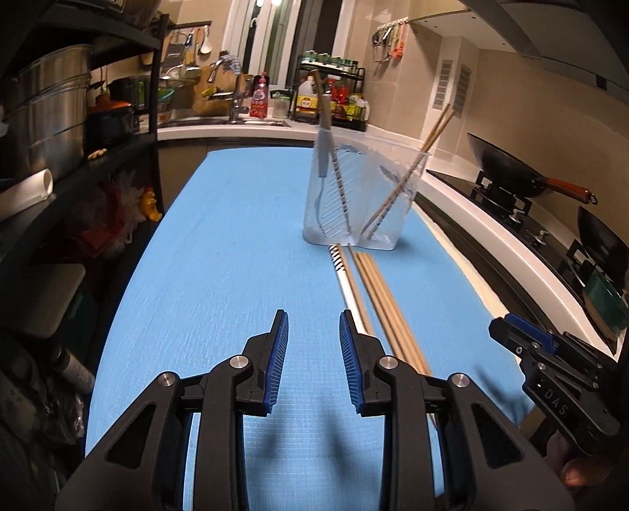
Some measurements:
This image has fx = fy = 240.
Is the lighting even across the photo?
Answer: No, the middle is brightly lit while the shelves on the left are quite dark.
Range to the blue mat located at (220, 256)?
Answer: The blue mat located at (220, 256) sits about 27.8 cm away.
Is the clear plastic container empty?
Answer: No, there are sticks and utensils standing in it.
please estimate depth for point (414, 258)
Answer: 34.3 cm.
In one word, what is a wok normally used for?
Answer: Cooking
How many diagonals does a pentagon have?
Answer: A pentagon has five diagonals.
Is the distance from the camera to point (202, 120) smaller than the distance from the camera to point (391, 366)? Return a boolean.
Answer: False
